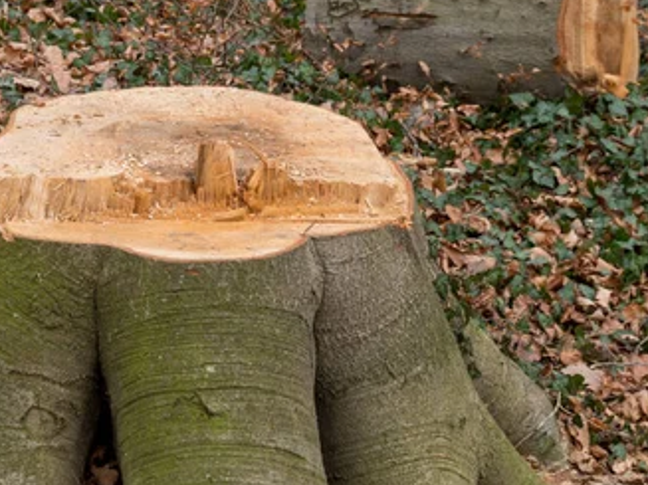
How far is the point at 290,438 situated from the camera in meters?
3.09

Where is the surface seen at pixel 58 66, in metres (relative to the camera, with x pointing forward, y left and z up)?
(6.28, 1.44, 0.95)

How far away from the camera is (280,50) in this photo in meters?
7.18

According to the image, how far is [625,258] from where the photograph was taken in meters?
5.69

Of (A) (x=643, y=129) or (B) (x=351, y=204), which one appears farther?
(A) (x=643, y=129)

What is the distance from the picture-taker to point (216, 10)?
24.2 feet

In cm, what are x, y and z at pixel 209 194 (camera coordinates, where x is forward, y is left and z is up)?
(340, 34, 14)

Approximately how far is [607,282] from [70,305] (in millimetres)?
3191

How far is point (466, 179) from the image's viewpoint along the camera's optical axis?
6219mm

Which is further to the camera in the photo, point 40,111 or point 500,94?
point 500,94

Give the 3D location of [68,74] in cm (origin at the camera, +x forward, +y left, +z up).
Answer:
(626, 138, 91)

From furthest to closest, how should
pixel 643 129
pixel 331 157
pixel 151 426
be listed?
pixel 643 129 > pixel 331 157 > pixel 151 426

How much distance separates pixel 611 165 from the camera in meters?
6.43

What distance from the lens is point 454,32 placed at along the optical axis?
7.01 m

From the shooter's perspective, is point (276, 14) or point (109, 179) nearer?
point (109, 179)

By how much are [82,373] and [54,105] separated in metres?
1.02

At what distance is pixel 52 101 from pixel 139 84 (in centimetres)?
250

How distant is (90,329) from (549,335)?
2.56 metres

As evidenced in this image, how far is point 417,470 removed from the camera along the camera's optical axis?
135 inches

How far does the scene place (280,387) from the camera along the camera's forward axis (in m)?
3.11

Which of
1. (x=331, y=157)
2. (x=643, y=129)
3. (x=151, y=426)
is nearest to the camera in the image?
(x=151, y=426)

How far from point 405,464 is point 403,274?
0.57 meters

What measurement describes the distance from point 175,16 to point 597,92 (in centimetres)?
260
